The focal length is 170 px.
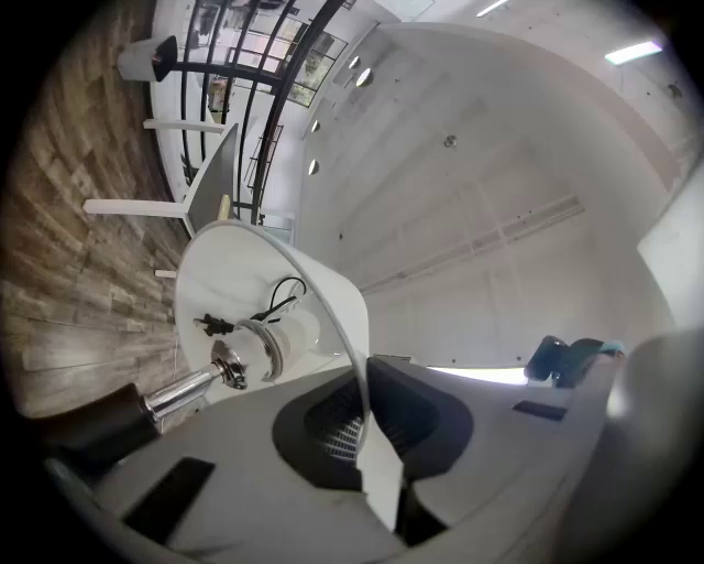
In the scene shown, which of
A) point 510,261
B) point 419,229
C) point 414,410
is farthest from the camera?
point 419,229

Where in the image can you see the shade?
(226, 274)

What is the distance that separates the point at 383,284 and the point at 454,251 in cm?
155.2

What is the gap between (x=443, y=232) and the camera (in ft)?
7.642

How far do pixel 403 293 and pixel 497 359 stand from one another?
1819mm

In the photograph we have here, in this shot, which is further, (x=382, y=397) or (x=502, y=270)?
(x=502, y=270)

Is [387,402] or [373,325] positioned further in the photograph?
[373,325]

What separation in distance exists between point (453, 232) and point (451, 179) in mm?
878

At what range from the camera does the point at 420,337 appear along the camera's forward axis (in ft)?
8.637

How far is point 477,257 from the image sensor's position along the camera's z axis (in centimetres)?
192.9

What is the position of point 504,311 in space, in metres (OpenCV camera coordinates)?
(1.817, 0.387, 1.642)

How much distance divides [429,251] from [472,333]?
4.547 feet

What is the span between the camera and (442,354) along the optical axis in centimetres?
228.9

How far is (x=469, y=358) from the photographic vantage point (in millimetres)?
1948

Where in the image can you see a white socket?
[274, 345]

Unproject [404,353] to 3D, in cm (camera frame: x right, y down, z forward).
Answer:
(86.9, 135.8, 287.5)

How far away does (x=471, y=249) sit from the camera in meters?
1.996

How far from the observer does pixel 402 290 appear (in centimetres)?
299.1

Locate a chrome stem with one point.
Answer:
(183, 390)

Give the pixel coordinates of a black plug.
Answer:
[213, 325]

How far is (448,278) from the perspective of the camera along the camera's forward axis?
228.4 cm
